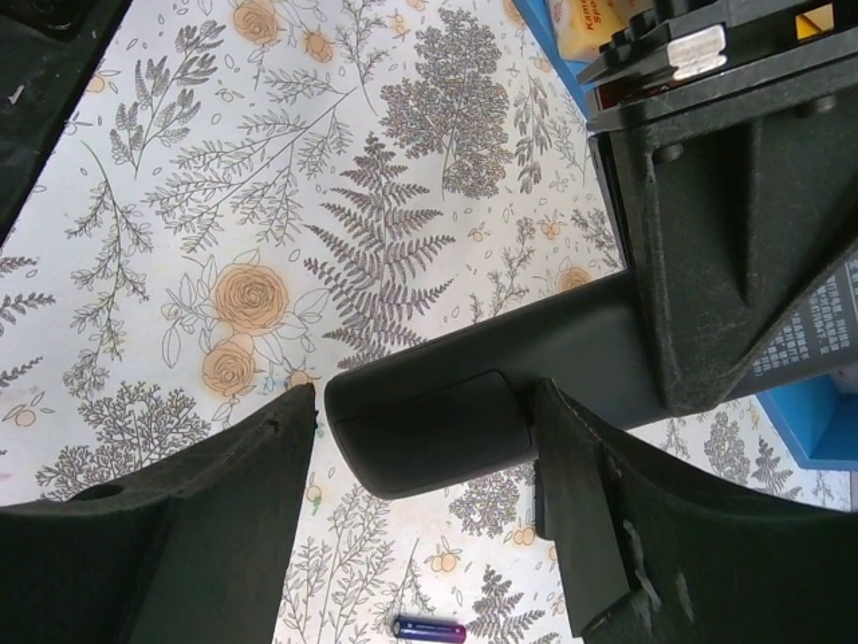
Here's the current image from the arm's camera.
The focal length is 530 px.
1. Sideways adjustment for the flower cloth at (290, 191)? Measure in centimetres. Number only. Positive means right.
-8.2
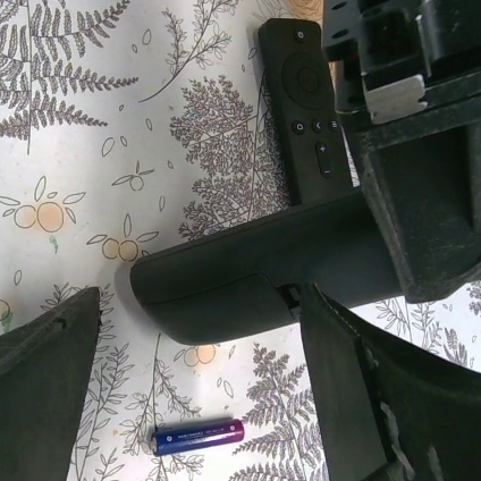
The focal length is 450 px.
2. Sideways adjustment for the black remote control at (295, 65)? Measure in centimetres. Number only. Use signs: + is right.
4.9
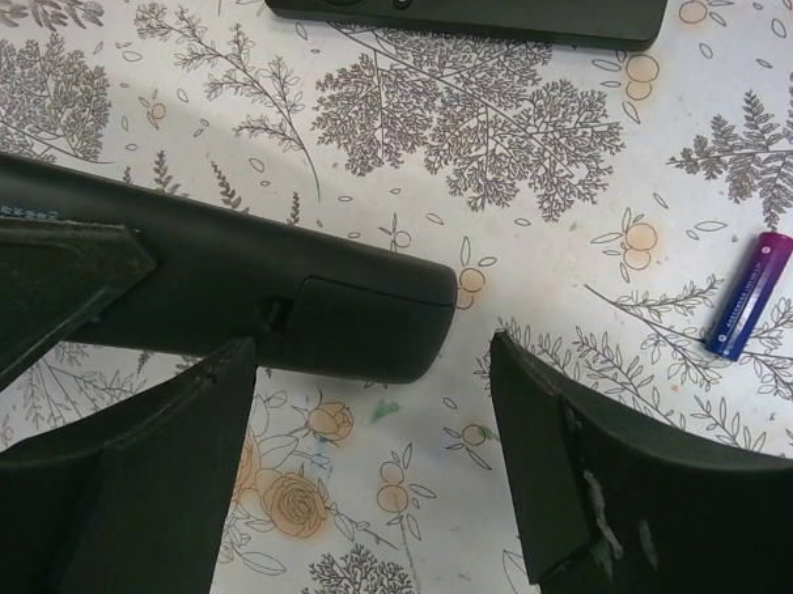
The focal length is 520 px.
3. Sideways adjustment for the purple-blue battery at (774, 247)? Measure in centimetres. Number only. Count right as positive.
12.6
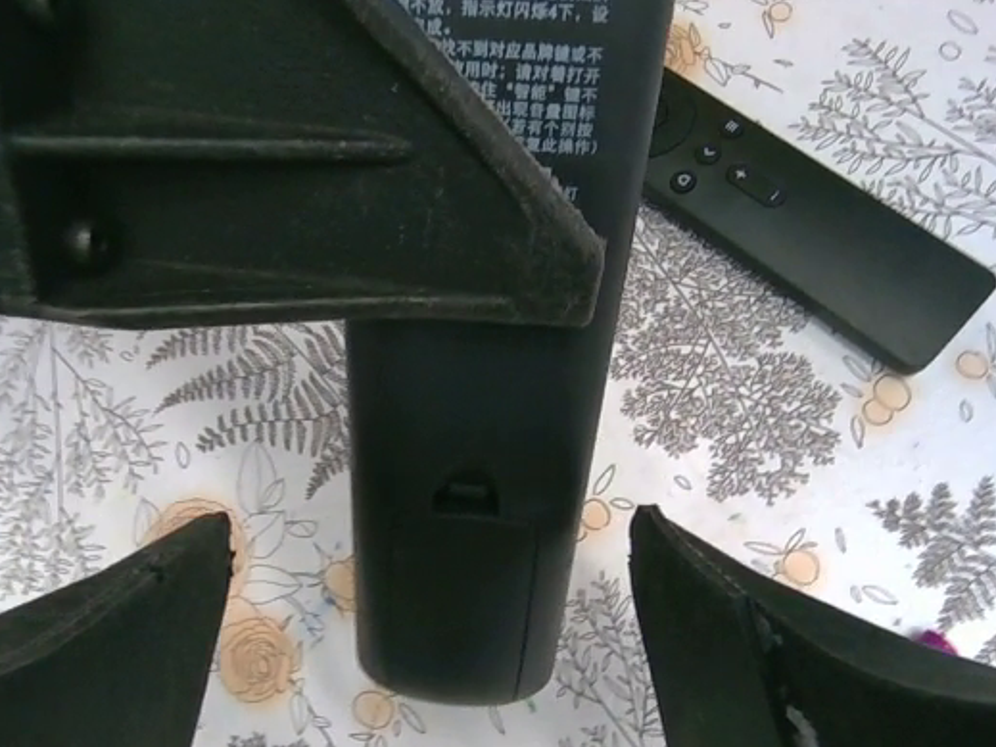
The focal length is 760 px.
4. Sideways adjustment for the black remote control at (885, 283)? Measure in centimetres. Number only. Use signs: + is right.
13.2
